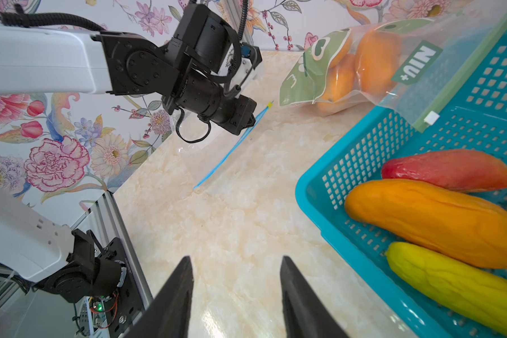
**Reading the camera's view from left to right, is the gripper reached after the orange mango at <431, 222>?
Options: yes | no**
no

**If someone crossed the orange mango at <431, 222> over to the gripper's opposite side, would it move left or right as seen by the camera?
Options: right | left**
left

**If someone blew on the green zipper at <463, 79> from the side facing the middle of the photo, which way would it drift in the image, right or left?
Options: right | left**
right

